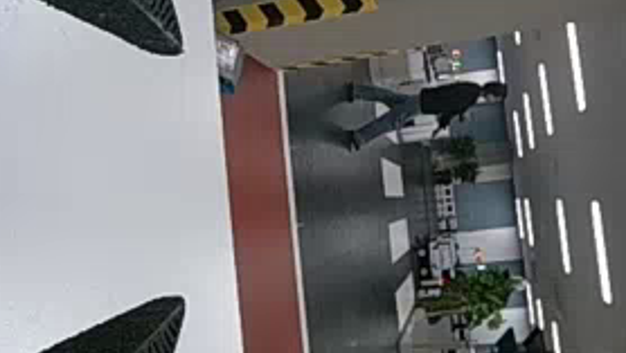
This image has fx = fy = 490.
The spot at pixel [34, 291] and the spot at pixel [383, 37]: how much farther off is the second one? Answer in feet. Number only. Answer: 7.4
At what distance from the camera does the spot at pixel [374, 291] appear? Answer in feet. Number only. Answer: 17.7
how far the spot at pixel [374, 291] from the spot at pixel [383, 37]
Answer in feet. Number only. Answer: 11.3
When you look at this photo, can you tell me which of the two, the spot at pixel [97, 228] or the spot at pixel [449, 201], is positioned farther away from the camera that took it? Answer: spot at pixel [449, 201]
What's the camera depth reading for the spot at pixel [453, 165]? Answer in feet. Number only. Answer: 28.8
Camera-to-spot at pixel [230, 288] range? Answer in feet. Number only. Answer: 2.0
